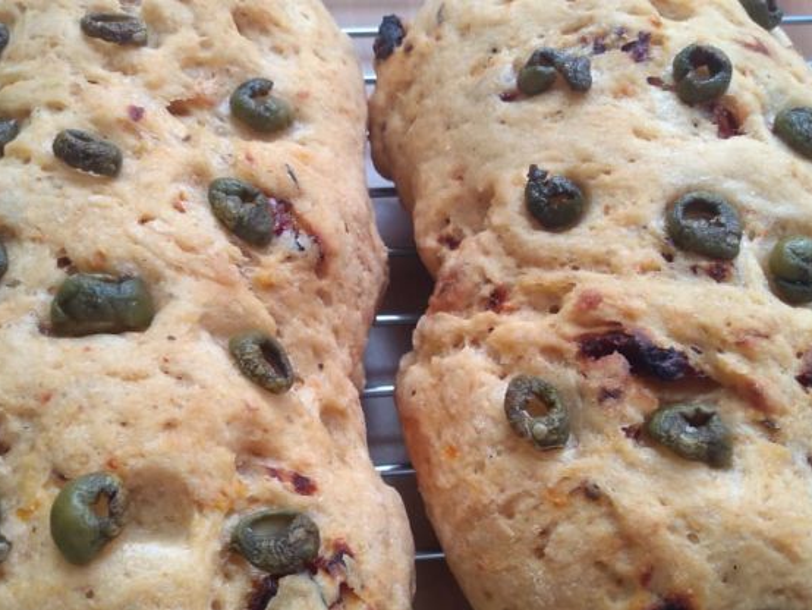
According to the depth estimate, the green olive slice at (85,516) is 0.256 m from the camera.
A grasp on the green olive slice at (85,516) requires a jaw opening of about 0.015 m.
